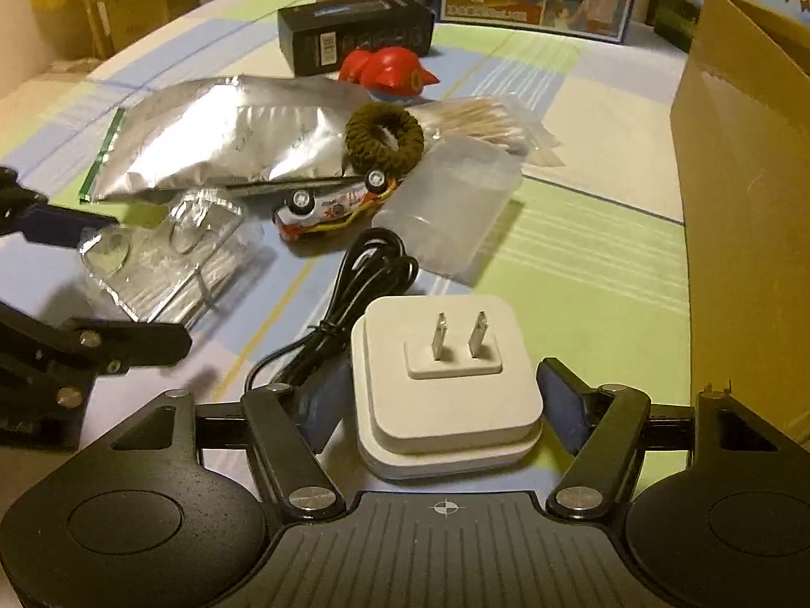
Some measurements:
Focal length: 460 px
### Where along the depth axis is the open cardboard box at column 799, row 202, counting from the camera?
4.6 inches

### Find the distance between the packet at column 160, row 257 and the camera.
6.6 inches

### Give me the width of the white plug charger at column 446, row 385, please.
2.1 inches

